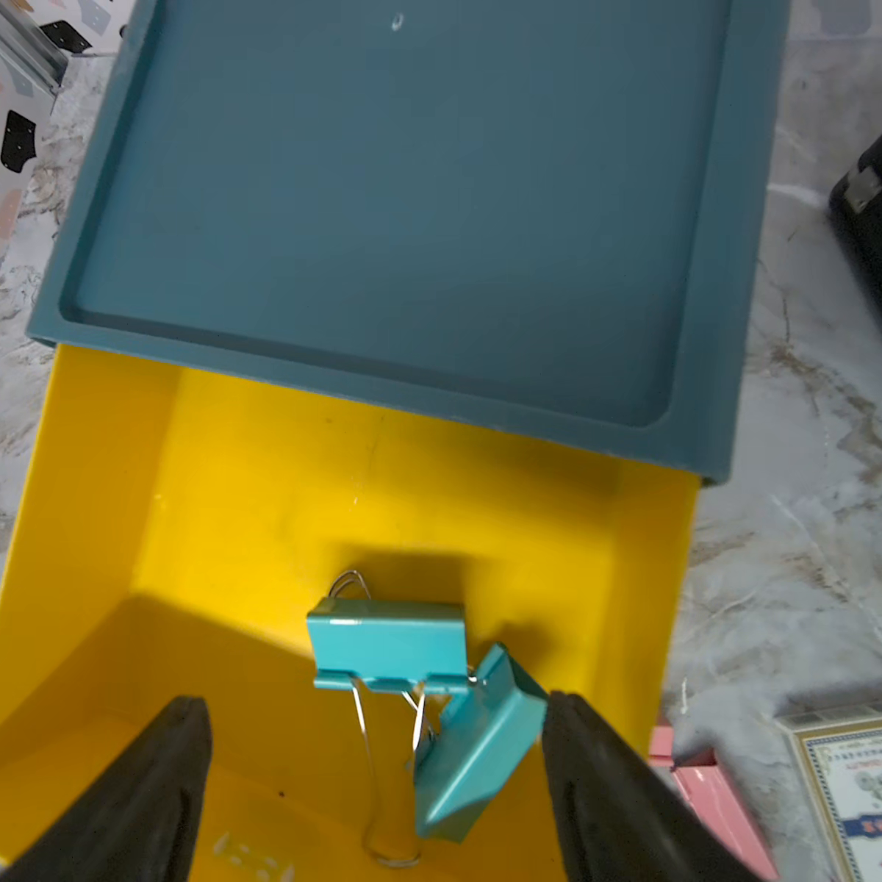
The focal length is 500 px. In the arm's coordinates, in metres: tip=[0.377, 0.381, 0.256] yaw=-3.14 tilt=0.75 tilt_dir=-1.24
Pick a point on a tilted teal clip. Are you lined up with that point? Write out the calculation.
Tilted teal clip: at (478, 750)
Spot straight below the gripper: (437, 663)
Offset right in the picture ≈ 0.012 m
Offset up in the picture ≈ -0.020 m
Picture right, in the arm's axes = (cos(yaw), sin(yaw)) = (cos(-3.14), sin(-3.14)) = (-1.000, -0.002)
Picture up, in the arm's axes = (-sin(yaw), cos(yaw)) = (0.002, -1.000)
Move = offset right · picture right + offset up · picture up = 0.012 · (-1.000, -0.002) + (-0.020) · (0.002, -1.000) = (-0.012, 0.020) m
Target = tip + move = (0.377, 0.381) + (-0.012, 0.020) = (0.365, 0.401) m
Length of the move = √((-0.012)² + 0.020²) = 0.023 m
Lined up (within 0.02 m)? 0.023 ≥ 0.02, so no
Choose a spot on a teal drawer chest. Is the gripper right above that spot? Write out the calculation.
Teal drawer chest: at (393, 190)
Spot straight below the gripper: (437, 663)
Offset right in the picture ≈ 0.000 m
Offset up in the picture ≈ 0.114 m
Picture right, in the arm's axes = (cos(yaw), sin(yaw)) = (cos(-3.14), sin(-3.14)) = (-1.000, -0.002)
Picture up, in the arm's axes = (-sin(yaw), cos(yaw)) = (0.002, -1.000)
Move = offset right · picture right + offset up · picture up = 0.000 · (-1.000, -0.002) + 0.114 · (0.002, -1.000) = (0.000, -0.114) m
Target = tip + move = (0.377, 0.381) + (0.000, -0.114) = (0.377, 0.267) m
Length of the move = √(0.000² + (-0.114)²) = 0.114 m
Lined up (within 0.02 m)? 0.114 ≥ 0.02, so no
